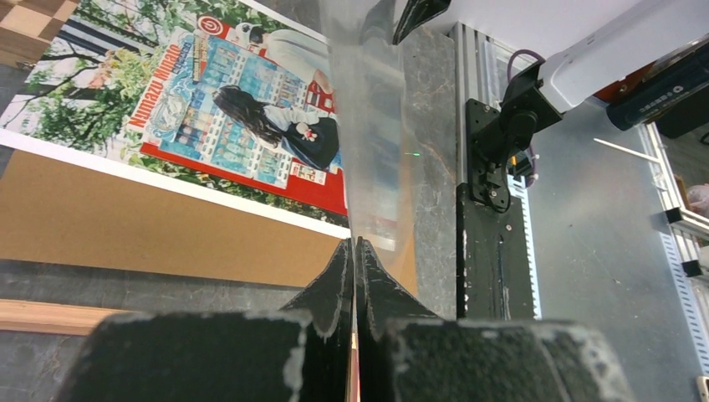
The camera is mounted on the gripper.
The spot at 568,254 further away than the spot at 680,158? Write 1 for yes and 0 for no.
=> 0
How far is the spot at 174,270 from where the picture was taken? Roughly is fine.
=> 324 mm
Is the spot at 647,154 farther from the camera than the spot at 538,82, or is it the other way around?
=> the spot at 647,154
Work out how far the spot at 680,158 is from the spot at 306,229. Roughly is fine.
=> 3159 mm
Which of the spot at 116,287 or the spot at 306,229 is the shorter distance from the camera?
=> the spot at 116,287
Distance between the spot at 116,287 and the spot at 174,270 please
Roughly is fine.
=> 50 mm
